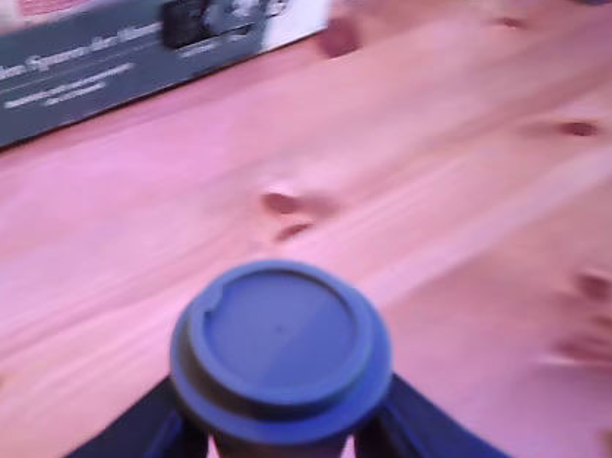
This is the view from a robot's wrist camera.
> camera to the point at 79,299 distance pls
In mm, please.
233 millimetres.
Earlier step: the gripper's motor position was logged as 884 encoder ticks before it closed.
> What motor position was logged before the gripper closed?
The logged motor position was 884 encoder ticks.
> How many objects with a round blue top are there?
Just one
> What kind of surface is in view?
A wooden surface with knots
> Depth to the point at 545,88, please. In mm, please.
366 millimetres or so.
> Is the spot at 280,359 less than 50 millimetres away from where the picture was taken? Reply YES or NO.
NO
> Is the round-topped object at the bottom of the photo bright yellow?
No, its round top is blue.
